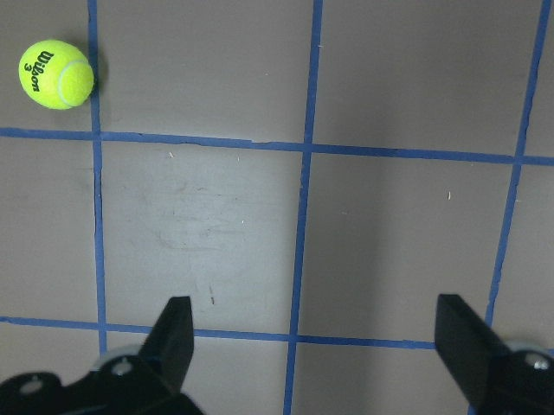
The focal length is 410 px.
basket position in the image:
no basket in view
EE-frame delta to the tennis ball at pixel <56, 74>:
23.3 centimeters left, 11.4 centimeters up, 24.7 centimeters forward
